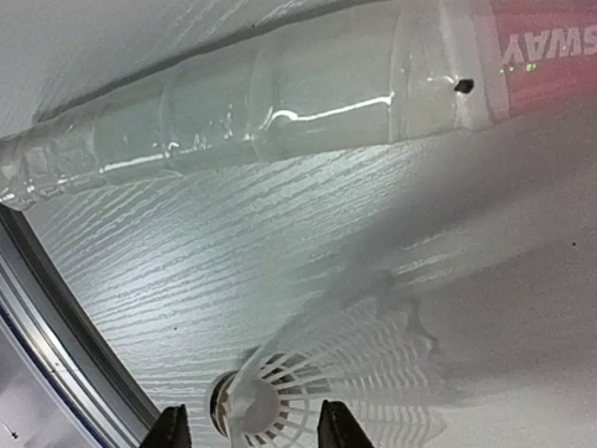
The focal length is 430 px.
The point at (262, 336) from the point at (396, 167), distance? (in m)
0.075
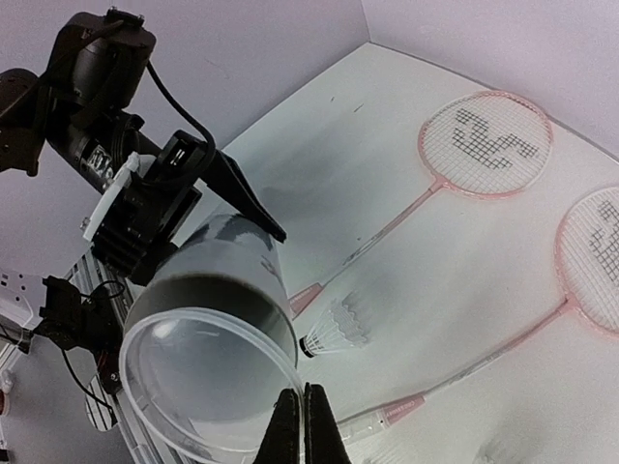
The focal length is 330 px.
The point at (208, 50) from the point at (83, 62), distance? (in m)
0.382
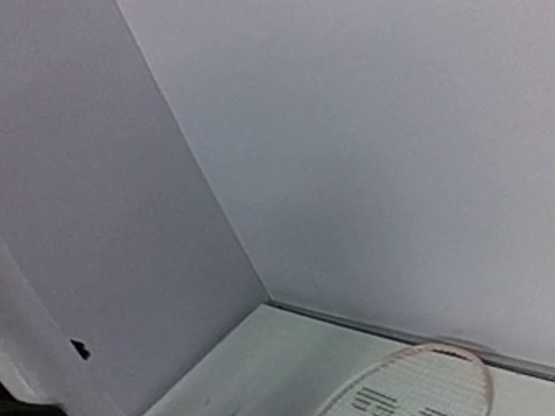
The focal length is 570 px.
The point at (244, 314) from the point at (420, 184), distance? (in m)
0.459
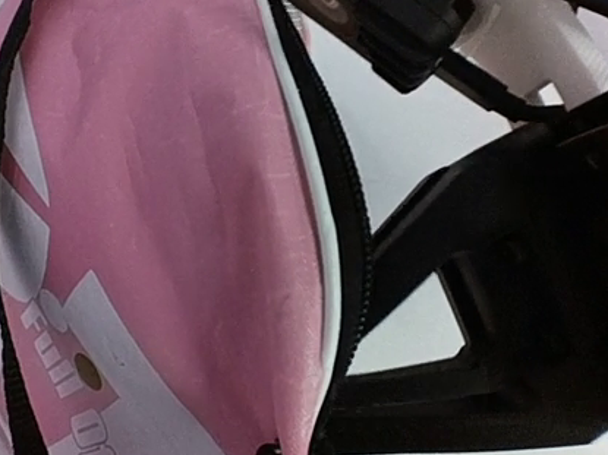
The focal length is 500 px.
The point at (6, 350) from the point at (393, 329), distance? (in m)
0.206
